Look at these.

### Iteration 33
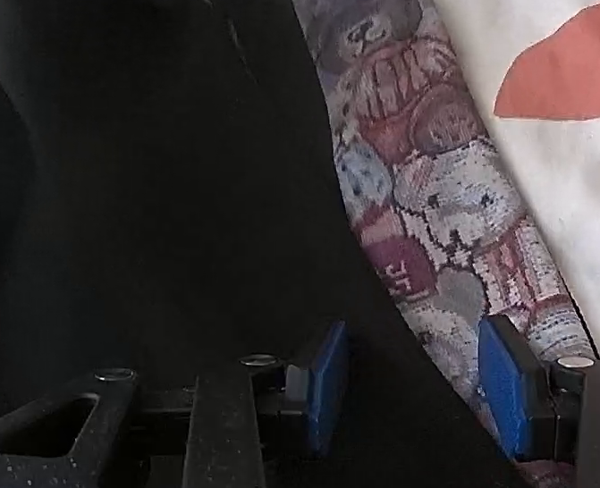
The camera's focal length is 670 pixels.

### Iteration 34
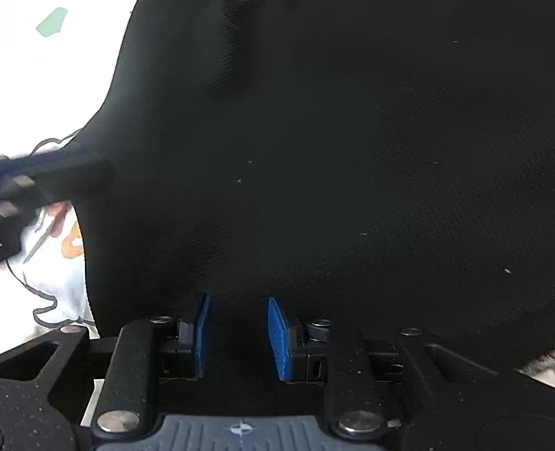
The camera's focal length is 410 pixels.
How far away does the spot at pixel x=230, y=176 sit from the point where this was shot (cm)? 22.3 cm
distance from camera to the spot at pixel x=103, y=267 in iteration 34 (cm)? 21.7 cm
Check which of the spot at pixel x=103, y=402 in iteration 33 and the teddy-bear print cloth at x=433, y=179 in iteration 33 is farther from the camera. The teddy-bear print cloth at x=433, y=179 in iteration 33
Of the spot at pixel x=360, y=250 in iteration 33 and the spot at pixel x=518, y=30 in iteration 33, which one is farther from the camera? The spot at pixel x=518, y=30 in iteration 33
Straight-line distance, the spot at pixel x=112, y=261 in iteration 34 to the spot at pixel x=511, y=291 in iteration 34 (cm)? 20.9 cm
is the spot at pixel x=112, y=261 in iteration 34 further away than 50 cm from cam No
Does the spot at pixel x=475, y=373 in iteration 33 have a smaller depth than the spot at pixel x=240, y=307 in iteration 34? Yes
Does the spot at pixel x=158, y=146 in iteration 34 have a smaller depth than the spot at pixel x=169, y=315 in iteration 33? No
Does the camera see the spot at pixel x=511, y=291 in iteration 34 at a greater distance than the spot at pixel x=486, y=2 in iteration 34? No
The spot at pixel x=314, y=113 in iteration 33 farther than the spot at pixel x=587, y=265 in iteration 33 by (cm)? 5.5 cm
